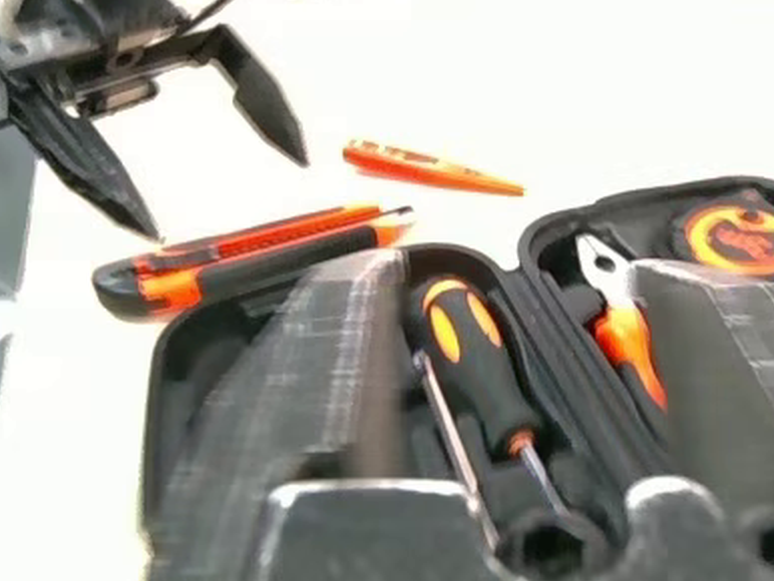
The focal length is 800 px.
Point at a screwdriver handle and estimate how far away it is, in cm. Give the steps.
Position in the image: (456, 325)
Endpoints: (439, 384), (507, 349)
Apparent span = sqrt((507 - 439)^2 + (384 - 349)^2) = 76 px
Real span: about 2.8 cm
Distance from the camera = focal length * real span / apparent span = 800 * 2.8 / 76 = 29.5 cm
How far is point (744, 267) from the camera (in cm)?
31.9
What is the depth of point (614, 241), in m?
0.347
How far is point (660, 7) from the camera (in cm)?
62.9
